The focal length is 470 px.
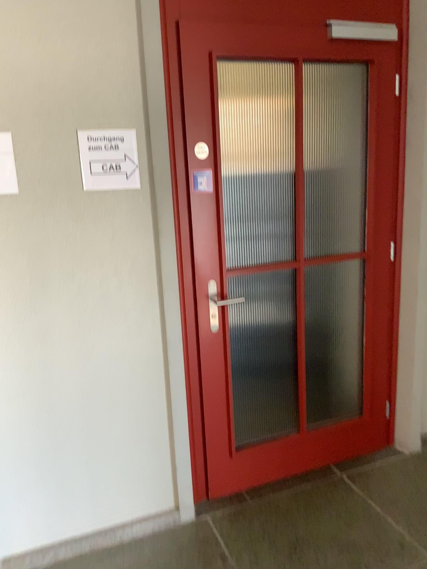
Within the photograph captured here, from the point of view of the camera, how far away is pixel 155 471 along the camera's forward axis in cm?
210

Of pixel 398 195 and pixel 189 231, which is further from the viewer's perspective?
pixel 398 195

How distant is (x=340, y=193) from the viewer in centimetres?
254

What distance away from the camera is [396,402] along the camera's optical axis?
258cm

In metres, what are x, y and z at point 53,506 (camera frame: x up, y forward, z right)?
(-0.95, 1.96, -0.66)

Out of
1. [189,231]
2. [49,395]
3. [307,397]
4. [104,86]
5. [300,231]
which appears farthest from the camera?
[307,397]

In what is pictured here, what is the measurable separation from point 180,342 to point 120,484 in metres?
0.67

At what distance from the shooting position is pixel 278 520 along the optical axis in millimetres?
2105

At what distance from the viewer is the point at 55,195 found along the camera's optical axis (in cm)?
173

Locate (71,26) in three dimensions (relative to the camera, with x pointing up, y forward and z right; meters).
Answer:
(0.87, 1.64, -0.49)

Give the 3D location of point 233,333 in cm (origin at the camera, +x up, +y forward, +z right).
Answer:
(-25, 217, 10)

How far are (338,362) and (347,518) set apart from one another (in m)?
0.84

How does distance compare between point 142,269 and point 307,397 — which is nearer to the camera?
point 142,269

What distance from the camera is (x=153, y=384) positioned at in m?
2.02

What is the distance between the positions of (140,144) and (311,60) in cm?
87

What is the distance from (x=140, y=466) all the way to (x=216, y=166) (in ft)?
4.37

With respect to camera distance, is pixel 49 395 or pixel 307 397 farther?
pixel 307 397

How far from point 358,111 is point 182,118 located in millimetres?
913

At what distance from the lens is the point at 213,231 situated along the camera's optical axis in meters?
2.03

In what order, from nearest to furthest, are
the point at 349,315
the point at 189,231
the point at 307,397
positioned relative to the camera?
the point at 189,231
the point at 307,397
the point at 349,315

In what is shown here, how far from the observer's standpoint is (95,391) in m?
1.93

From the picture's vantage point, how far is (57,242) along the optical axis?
176cm

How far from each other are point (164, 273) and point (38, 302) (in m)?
0.50
